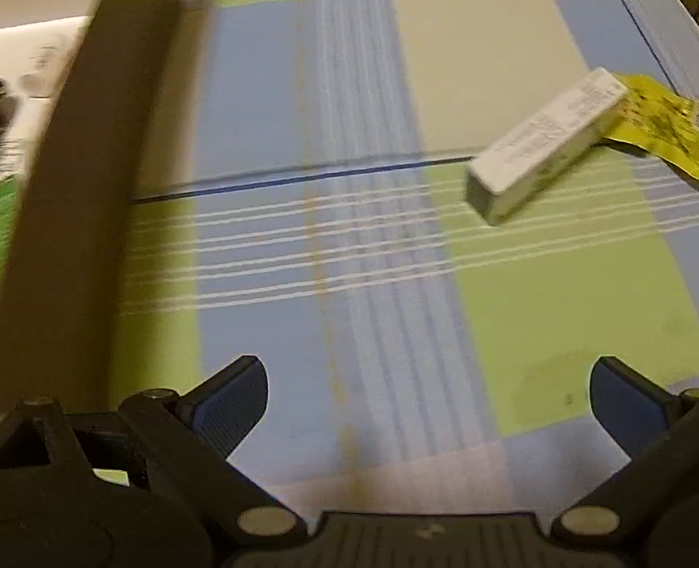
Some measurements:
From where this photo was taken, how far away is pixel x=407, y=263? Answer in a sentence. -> Pixel x=407, y=263 sits 311 mm from the camera.
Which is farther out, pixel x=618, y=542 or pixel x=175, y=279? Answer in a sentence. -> For pixel x=618, y=542 versus pixel x=175, y=279, the deeper object is pixel x=175, y=279.
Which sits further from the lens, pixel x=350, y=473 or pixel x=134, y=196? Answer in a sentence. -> When pixel x=134, y=196 and pixel x=350, y=473 are compared by camera distance, the farther is pixel x=134, y=196.
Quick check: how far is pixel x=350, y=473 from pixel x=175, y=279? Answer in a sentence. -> Measured point to point, pixel x=350, y=473 and pixel x=175, y=279 are 143 mm apart.
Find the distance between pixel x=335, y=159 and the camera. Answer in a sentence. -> The depth of pixel x=335, y=159 is 338 mm.
